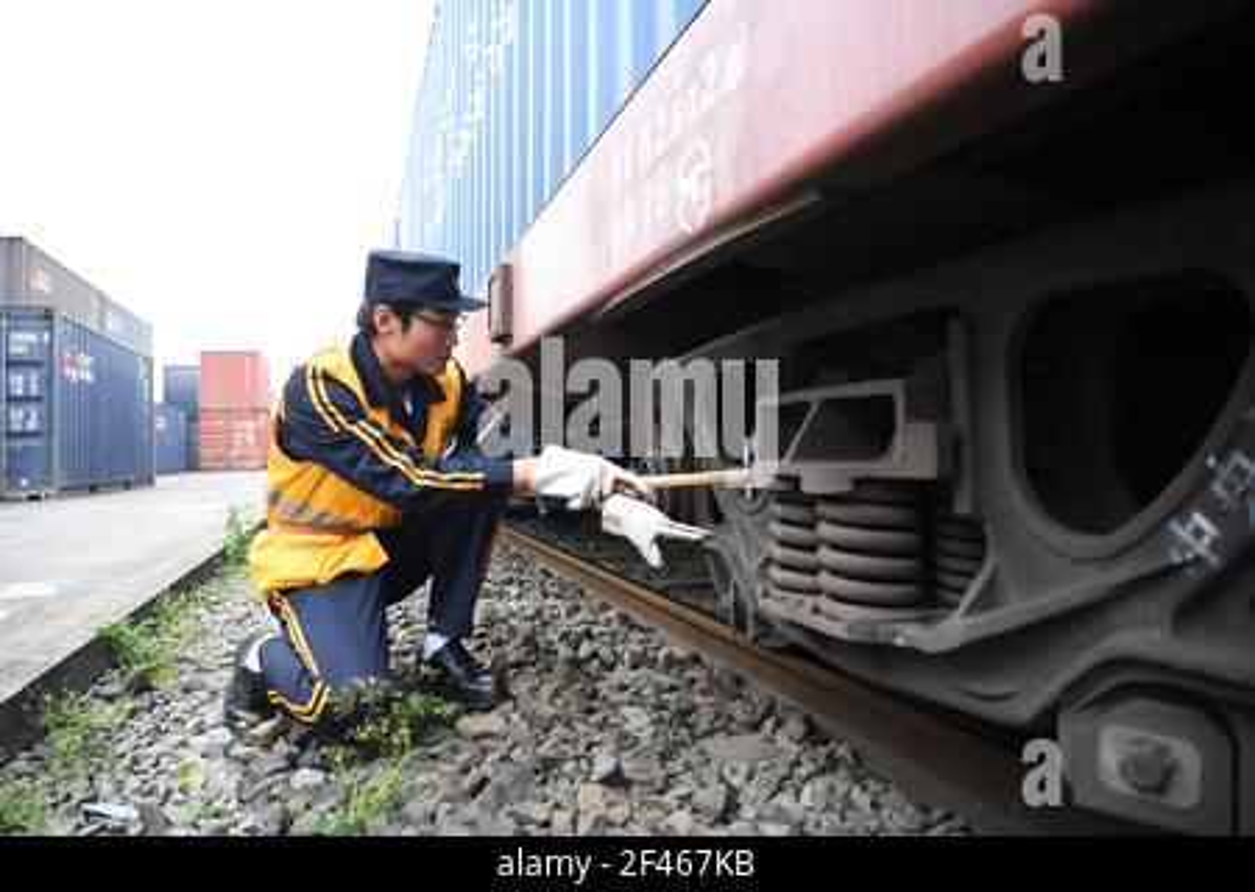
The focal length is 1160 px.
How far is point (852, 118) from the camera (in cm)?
142.4
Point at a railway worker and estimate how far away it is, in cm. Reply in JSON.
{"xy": [394, 503], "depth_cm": 225.1}
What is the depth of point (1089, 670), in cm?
148.6
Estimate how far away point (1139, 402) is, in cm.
179.2
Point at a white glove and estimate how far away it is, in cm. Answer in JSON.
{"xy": [578, 478], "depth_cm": 226.0}
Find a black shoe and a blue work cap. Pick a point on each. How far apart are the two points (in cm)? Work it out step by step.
Black shoe: pixel (246, 689), depth ~ 239.5 cm
Blue work cap: pixel (416, 282), depth ~ 231.0 cm
Gap in the image plane ~ 90.4 cm
Depth gap = 239.5 - 231.0 = 8.5 cm
Total distance = sqrt(gap in the image plane**2 + depth gap**2) = sqrt(90.4**2 + 8.5**2) = 90.8 cm
